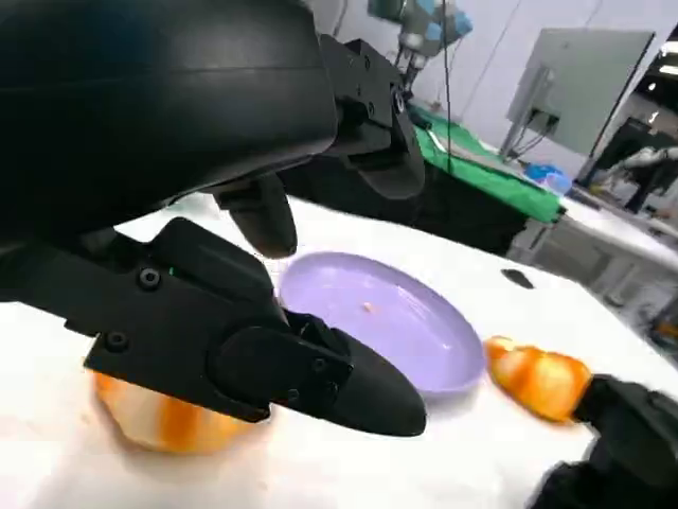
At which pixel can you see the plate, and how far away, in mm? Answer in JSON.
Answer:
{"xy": [392, 319], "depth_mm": 417}

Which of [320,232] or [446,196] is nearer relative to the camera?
[320,232]

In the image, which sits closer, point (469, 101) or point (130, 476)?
point (130, 476)

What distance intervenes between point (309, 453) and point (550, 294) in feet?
1.874

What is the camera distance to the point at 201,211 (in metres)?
0.472

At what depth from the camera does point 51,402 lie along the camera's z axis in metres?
0.219

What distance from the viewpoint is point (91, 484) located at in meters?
0.193

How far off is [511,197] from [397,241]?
1.578 ft

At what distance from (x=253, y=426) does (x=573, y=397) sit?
10.90 inches

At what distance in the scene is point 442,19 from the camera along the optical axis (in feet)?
3.854

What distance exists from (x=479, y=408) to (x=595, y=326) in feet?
1.303

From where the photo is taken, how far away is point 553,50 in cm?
144.8

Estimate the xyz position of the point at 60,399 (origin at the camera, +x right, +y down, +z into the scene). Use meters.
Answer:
(-0.153, 0.078, 0.223)

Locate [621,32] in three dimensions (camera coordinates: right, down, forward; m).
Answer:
(0.805, -0.654, 1.200)

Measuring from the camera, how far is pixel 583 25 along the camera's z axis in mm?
1937

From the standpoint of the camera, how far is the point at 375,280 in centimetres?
45.6

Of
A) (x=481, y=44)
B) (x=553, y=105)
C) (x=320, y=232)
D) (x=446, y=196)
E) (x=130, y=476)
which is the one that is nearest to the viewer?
(x=130, y=476)

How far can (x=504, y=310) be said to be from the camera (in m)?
0.558
